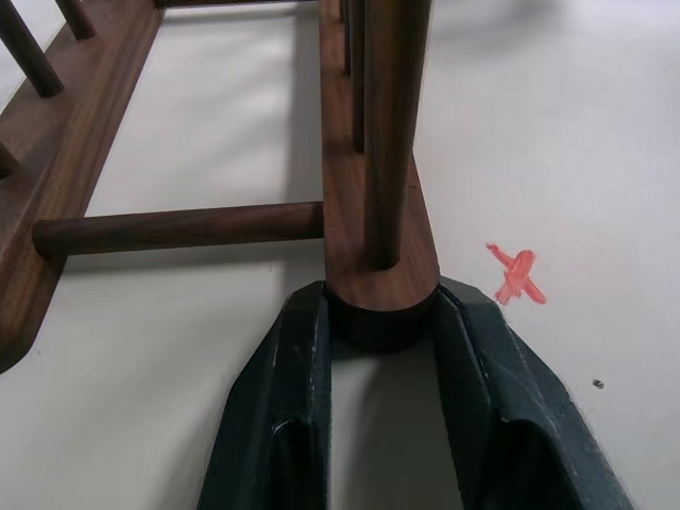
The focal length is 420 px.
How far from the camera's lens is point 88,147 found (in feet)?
0.445

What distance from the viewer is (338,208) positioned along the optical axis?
0.324 ft

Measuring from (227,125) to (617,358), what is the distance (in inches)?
5.41

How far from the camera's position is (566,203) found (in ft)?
0.397

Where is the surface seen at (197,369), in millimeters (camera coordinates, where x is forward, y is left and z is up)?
(95, 33, -26)

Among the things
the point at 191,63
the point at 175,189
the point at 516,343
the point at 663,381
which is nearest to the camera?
the point at 516,343

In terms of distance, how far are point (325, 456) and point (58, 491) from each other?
0.185 ft

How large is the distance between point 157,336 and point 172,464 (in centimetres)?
3.0

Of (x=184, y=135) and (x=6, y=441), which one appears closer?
(x=6, y=441)

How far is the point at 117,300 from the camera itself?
107 millimetres

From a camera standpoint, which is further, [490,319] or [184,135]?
[184,135]

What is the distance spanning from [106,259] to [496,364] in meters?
0.102

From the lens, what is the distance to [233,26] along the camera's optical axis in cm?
19.7

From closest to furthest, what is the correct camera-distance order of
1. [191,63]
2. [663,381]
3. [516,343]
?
[516,343] → [663,381] → [191,63]

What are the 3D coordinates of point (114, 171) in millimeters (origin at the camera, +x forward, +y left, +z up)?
(140, 76, 29)

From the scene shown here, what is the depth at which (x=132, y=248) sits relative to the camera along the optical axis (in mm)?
105

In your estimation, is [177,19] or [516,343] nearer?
[516,343]

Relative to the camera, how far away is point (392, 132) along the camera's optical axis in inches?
2.51

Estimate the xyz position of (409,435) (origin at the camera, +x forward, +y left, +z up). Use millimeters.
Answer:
(85, -14, -36)

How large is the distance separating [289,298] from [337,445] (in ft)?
0.103

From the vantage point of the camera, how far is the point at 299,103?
0.514 feet

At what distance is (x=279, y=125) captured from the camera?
0.149 m

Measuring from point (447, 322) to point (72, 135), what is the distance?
12.7cm
